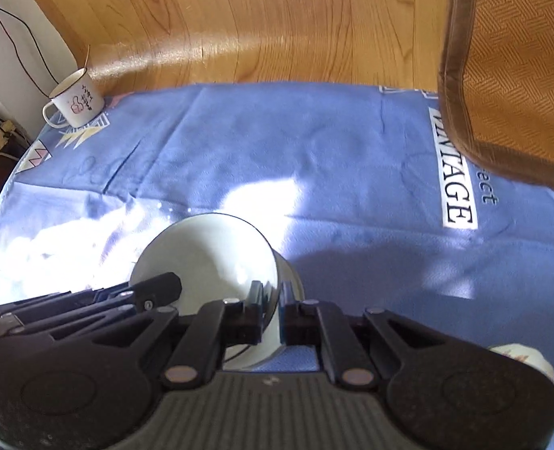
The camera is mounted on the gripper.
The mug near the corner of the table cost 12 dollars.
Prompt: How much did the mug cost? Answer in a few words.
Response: 12 dollars

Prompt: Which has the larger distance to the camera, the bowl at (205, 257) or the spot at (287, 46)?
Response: spot at (287, 46)

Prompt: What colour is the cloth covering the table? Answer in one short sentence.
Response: The cloth is blue.

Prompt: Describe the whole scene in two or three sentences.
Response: A black gripper holds a round white dish tilted over another white dish on a table covered with a blue cloth. A white mug with a dark rim stands at the upper left, and part of a brown woven panel shows at the upper right. Sunlight falls in bright patches on the cloth, which has some printed lettering.

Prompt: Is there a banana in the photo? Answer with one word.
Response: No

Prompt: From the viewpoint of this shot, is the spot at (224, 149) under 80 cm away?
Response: yes

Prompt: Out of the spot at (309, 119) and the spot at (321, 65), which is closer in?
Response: spot at (309, 119)

